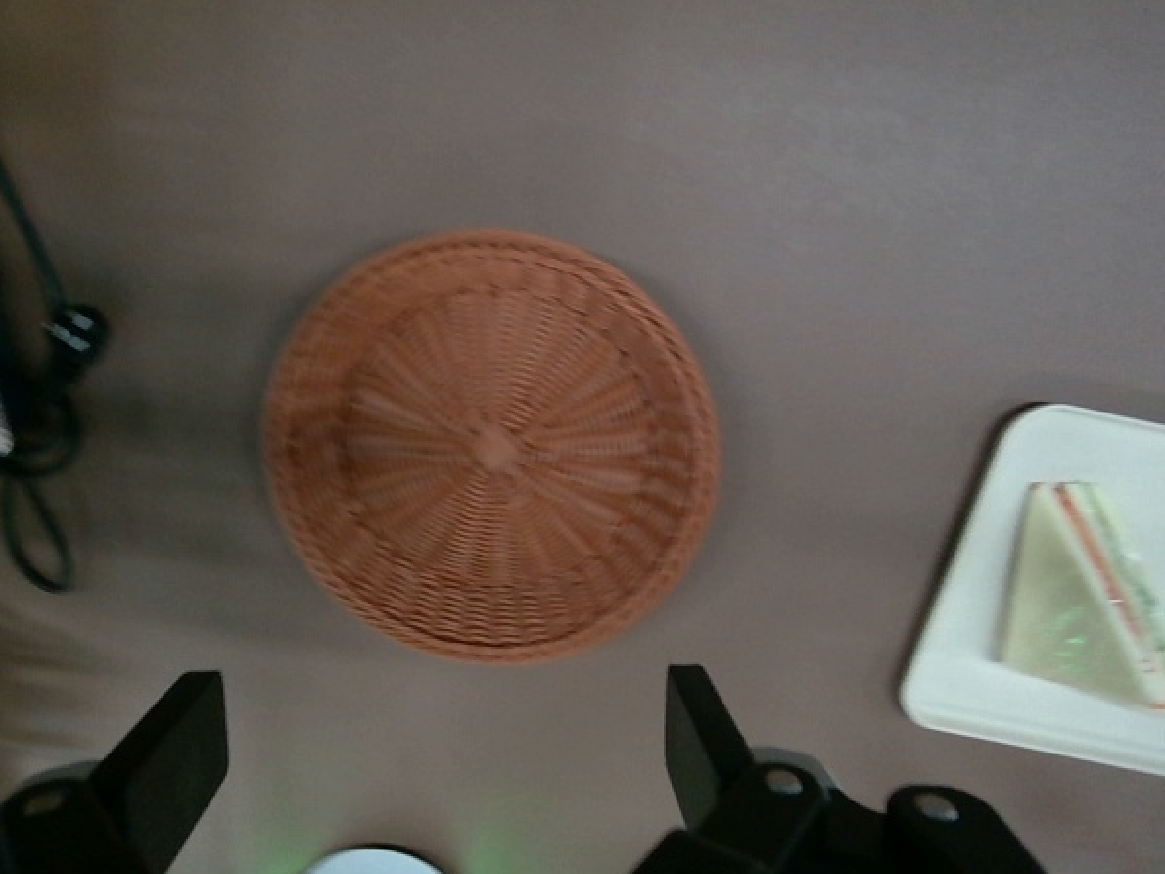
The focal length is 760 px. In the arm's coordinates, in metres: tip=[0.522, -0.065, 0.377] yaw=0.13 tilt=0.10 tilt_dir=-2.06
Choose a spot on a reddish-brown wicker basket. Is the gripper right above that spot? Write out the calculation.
Reddish-brown wicker basket: at (492, 424)
Where the gripper would land: (553, 370)
Offset right in the image ≈ -0.043 m
Offset up in the image ≈ -0.038 m
Image right, in the arm's axes = (cos(yaw), sin(yaw)) = (cos(0.13), sin(0.13)) = (0.992, 0.130)
Image up, in the arm's axes = (-sin(yaw), cos(yaw)) = (-0.130, 0.992)
Move = offset right · image right + offset up · image up = -0.043 · (0.992, 0.130) + (-0.038) · (-0.130, 0.992) = (-0.038, -0.043) m
New position = tip + move = (0.522, -0.065) + (-0.038, -0.043) = (0.484, -0.108) m
Length of the move = √((-0.038)² + (-0.043)²) = 0.057 m
Lined up (within 0.02 m)? 0.057 ≥ 0.02, so no
